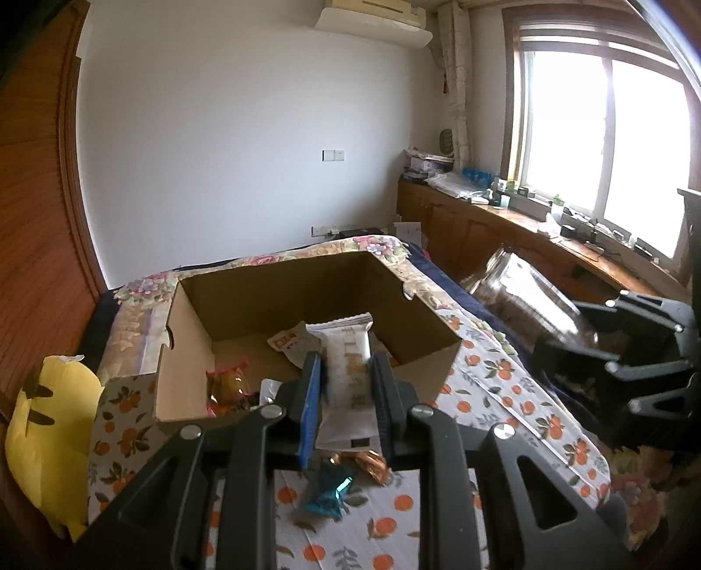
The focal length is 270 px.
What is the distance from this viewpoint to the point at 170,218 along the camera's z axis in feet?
5.069

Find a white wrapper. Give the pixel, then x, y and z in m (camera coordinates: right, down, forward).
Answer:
(289, 340), at (-0.091, 0.076, 0.407)

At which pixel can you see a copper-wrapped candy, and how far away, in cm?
(373, 465), 24.0 cm

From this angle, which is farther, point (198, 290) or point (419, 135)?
point (419, 135)

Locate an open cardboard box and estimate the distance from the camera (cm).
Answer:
(302, 281), 41.2 cm

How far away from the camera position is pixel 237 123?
1429 mm

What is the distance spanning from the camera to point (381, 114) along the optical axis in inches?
69.42

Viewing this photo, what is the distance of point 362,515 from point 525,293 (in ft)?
0.830

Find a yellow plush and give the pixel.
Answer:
(48, 430)

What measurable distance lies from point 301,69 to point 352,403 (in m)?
2.048

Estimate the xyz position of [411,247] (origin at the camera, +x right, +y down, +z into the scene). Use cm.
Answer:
(32.2, -22.3, 135.5)

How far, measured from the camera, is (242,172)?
1622 millimetres

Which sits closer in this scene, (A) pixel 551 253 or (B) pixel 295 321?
(B) pixel 295 321

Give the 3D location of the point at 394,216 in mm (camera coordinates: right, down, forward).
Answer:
(405, -651, 2281)

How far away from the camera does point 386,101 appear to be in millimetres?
1710

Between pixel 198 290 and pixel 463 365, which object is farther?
pixel 463 365

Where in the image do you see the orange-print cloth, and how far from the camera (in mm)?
[504,395], 332 mm

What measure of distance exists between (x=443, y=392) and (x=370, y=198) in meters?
1.984

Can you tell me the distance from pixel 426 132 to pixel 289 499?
2475 mm

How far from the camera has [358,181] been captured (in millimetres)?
1998

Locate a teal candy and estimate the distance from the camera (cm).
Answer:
[329, 491], 21.5 cm

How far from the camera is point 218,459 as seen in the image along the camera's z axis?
0.198 ft

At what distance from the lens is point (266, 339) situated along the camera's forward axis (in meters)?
0.418
